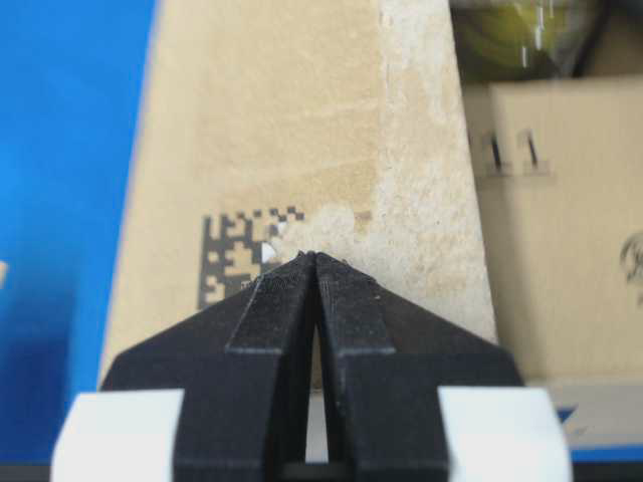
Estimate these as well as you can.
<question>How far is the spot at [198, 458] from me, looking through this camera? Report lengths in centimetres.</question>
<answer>It's roughly 7.8 cm from the lens.</answer>
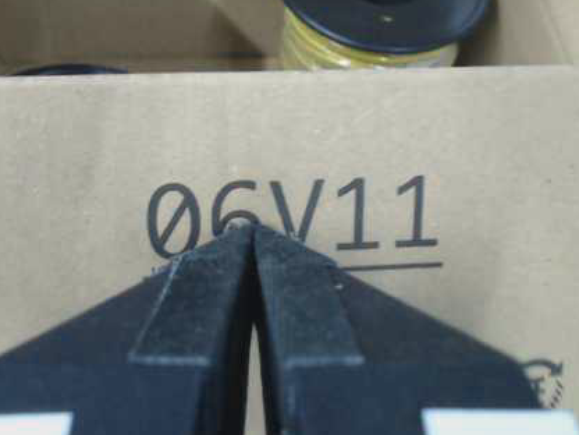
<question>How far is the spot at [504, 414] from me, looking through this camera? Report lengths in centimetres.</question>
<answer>It's roughly 8.4 cm from the lens.</answer>
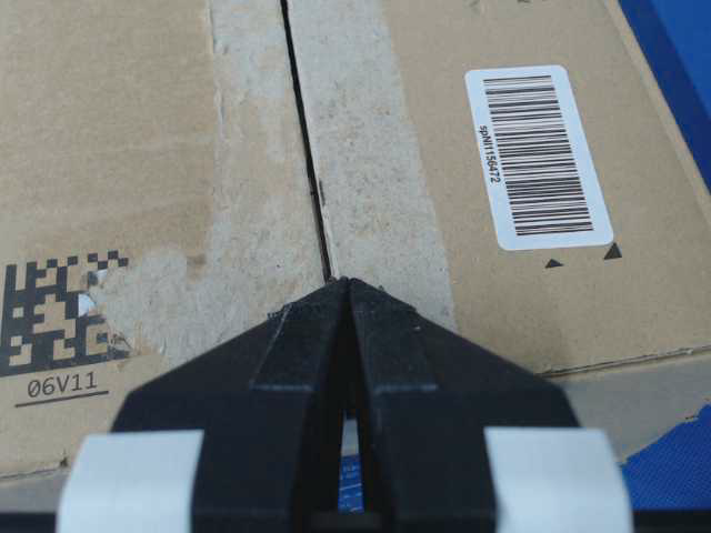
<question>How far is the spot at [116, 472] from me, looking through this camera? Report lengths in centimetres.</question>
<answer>It's roughly 7.9 cm from the lens.</answer>
